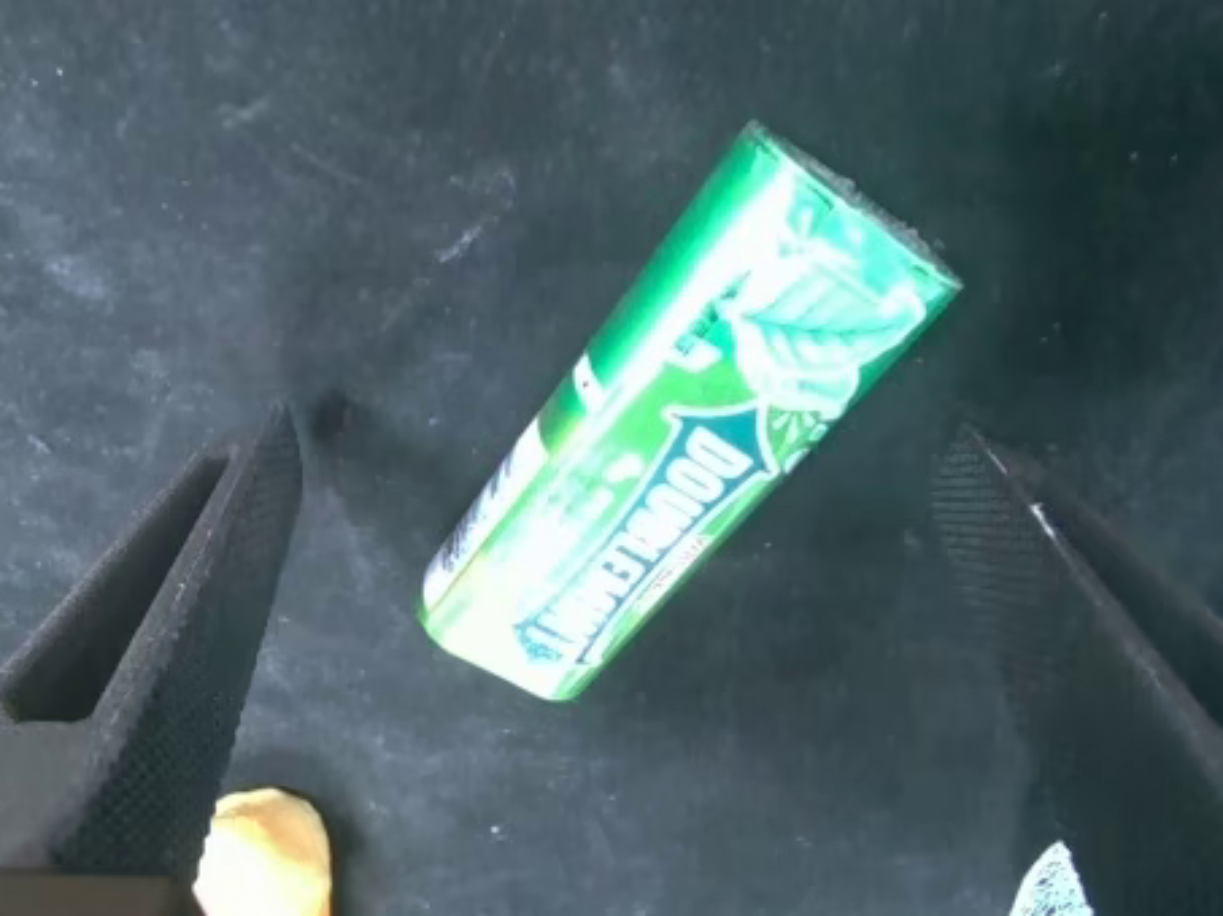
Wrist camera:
**Grasp planning: width of the green pack located at (789, 287)? Report lengths in cm.**
2.8 cm

**real length of the green pack located at (789, 287)? Report lengths in cm.**
7.9 cm

**Estimate the camera's range to the green pack located at (789, 287). Report lengths in cm.**
9.5 cm

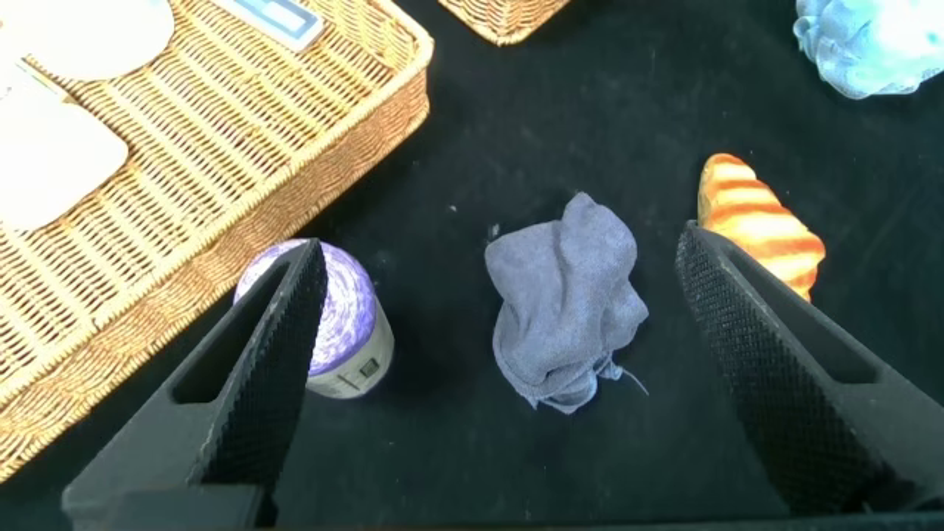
**Grasp planning: width of the grey cloth located at (558, 264)? Report lengths in cm.**
9.4 cm

**Estimate the camera's range to the grey cloth located at (558, 264). Report lengths in cm.**
29.0 cm

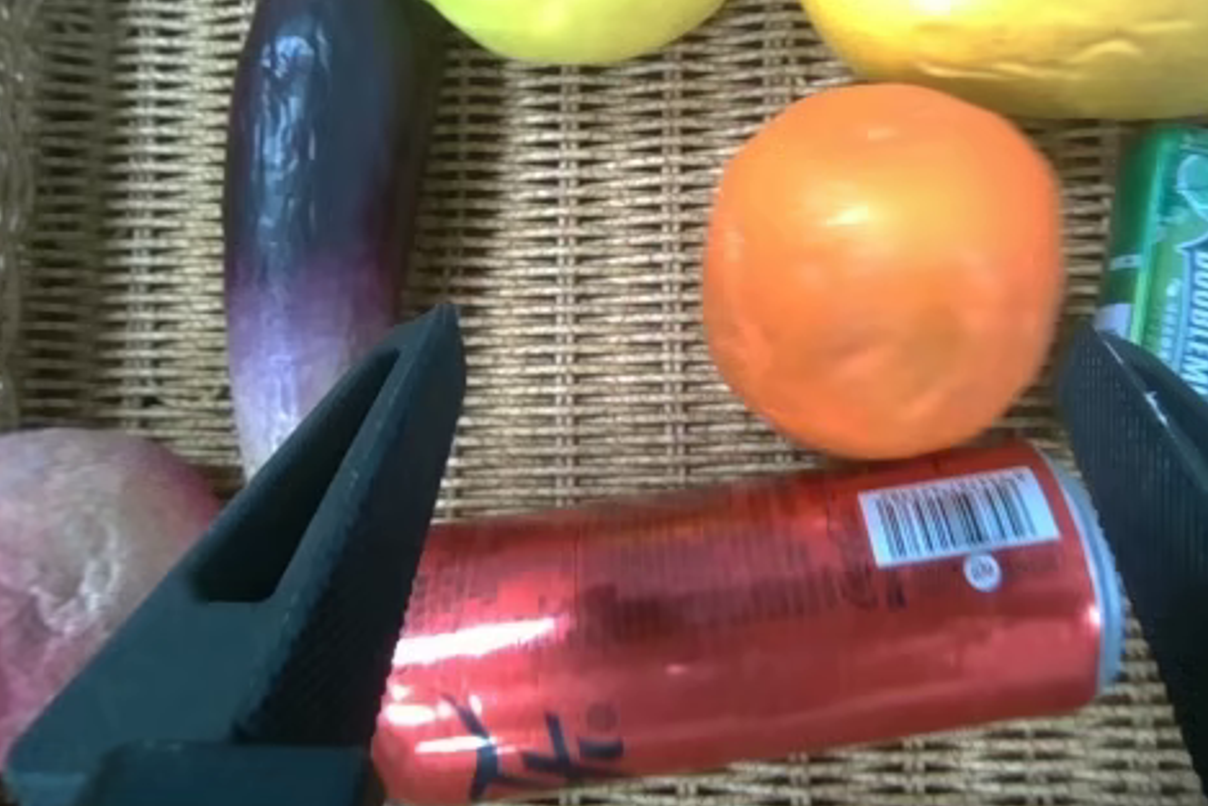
**Grasp planning: width of the orange located at (884, 261)? Report lengths in cm.**
7.2 cm

**Estimate the camera's range to the orange located at (884, 261). Report lengths in cm.**
15.4 cm

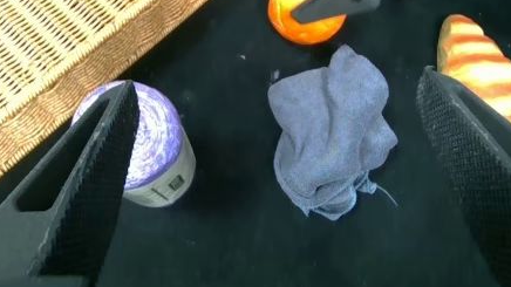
**Estimate the camera's range to the grey cloth located at (328, 101). Report lengths in cm.**
29.0 cm

